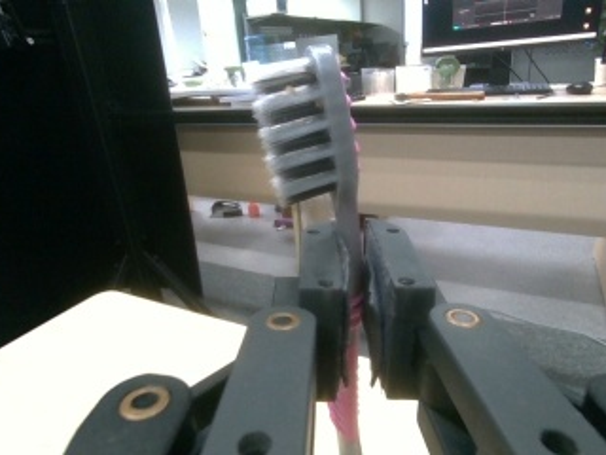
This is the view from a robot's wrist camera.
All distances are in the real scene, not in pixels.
The direct distance between point x=419, y=226 and point x=48, y=226 works out to 1.8 m.
The distance from point x=250, y=283 to point x=504, y=169 is 1.1 m.
The camera is separated from point x=10, y=112 by 1.2 m.
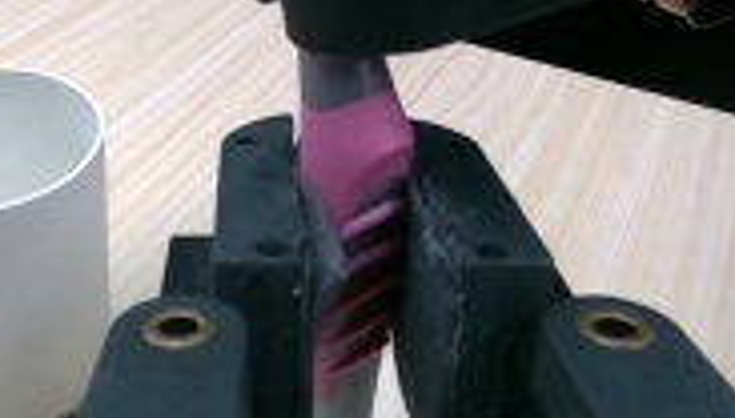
The direct distance between the pink ribbed grip @ x=355, y=231 and point x=78, y=62 works out to 0.4 m.
The camera is separated from the pink ribbed grip @ x=355, y=231 by 0.1 m.
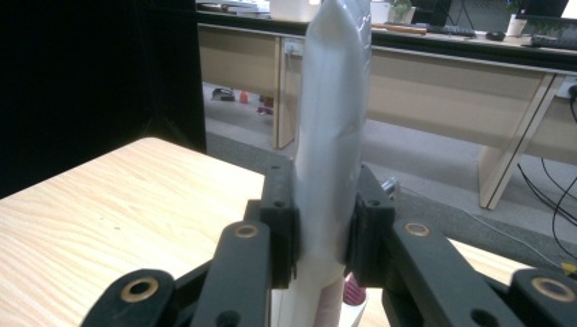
The direct distance between point x=191, y=292 and point x=200, y=134 works out to 1.5 m.
The camera is separated from point x=574, y=117 by 1.1 m.
